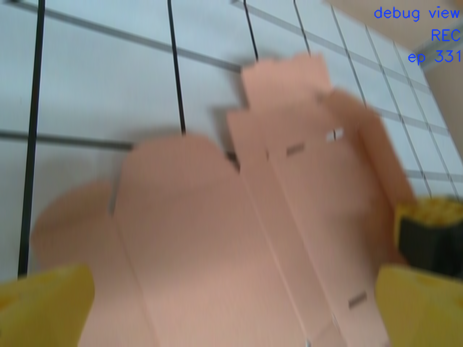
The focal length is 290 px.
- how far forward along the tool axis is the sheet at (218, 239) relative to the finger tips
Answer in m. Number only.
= 0.096
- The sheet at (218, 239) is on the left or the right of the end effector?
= left
